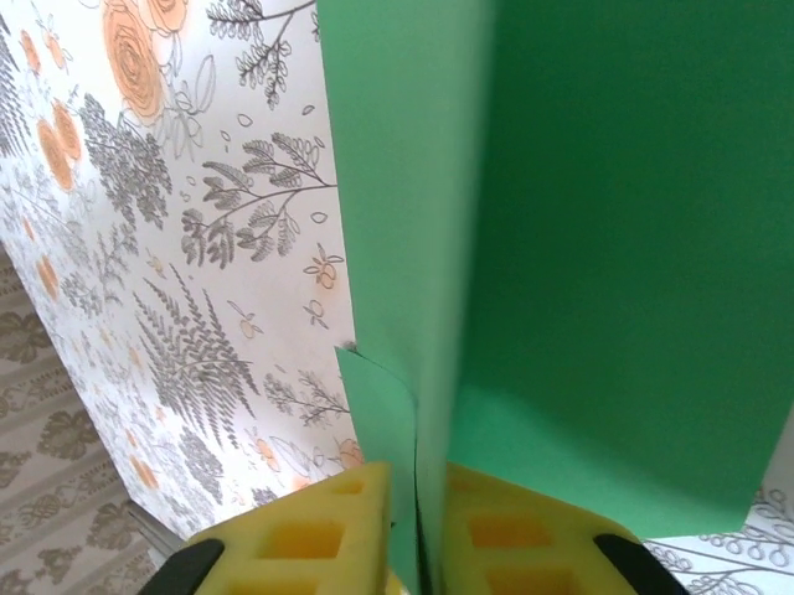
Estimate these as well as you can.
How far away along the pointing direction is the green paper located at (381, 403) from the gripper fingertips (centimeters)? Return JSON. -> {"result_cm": 4.2}
